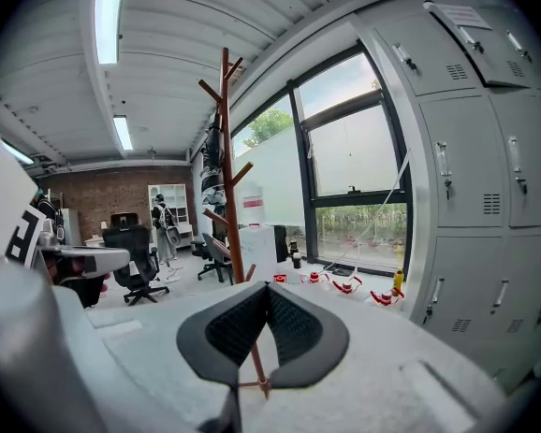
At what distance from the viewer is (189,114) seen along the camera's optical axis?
79.18 inches

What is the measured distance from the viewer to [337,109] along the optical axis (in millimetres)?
1038

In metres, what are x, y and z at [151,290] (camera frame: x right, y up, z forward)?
(-1.560, -0.975, 1.403)

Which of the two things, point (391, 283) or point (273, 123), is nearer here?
point (391, 283)

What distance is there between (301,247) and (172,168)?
12.790 feet

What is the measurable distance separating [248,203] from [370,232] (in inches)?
45.40

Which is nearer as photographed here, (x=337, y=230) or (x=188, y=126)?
(x=337, y=230)

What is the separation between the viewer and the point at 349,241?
1.262 metres

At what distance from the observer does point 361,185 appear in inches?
42.38

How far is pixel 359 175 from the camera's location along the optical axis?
1072 mm

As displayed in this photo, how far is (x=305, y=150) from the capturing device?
1369mm

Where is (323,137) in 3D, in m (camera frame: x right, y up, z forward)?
(0.522, 0.784, 1.238)

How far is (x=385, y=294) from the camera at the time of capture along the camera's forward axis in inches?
24.65

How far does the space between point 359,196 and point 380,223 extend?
29.6cm

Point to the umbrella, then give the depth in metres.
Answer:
[213,173], 0.323 metres

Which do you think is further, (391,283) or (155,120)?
(155,120)

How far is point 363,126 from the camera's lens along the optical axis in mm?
944

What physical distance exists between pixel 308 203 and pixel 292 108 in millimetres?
1102
